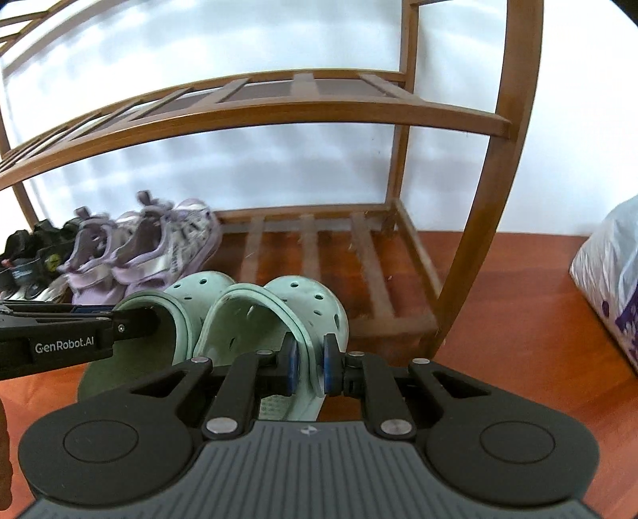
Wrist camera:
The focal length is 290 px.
**Question:** please estimate depth for the reddish floor at (518, 319)
Give it in m. Format: JSON
**Answer:** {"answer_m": 0.317}

**Question:** Of the two, point (158, 34) and point (525, 234), which is closest to the camera? Format: JSON
**Answer:** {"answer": "point (158, 34)"}

**Question:** Camera-to-point (190, 235) range, in m? Format: JSON
**Answer:** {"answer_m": 0.327}

**Question:** Find out if point (238, 225) is farther than 0.3 m from the camera
Format: JSON
**Answer:** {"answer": true}

**Question:** point (554, 333) further from lens than point (215, 195)
Format: JSON
**Answer:** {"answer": false}

**Question:** How long would a straight line from the reddish floor at (518, 319) to point (554, 333) be, in m? Format: JSON
**Answer:** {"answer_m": 0.063}

